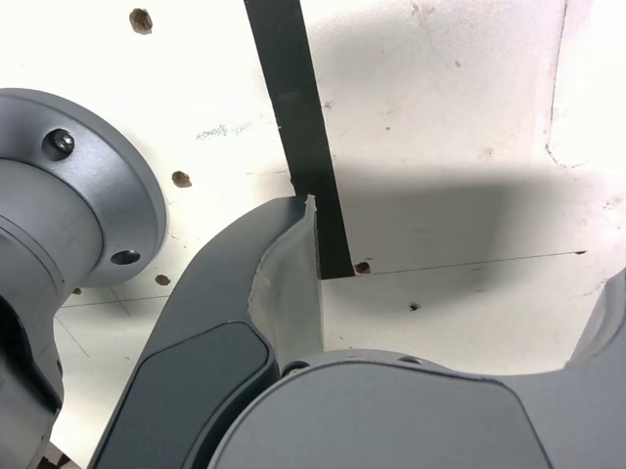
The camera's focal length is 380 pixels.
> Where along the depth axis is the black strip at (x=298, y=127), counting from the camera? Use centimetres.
16.4 centimetres
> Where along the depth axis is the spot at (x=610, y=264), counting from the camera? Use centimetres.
19.7 centimetres
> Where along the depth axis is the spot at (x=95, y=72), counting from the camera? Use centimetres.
15.5 centimetres
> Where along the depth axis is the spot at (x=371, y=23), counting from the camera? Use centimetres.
14.0 centimetres
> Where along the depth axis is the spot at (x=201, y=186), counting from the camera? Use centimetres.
18.4 centimetres
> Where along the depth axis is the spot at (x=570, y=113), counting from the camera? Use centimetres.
15.4 centimetres
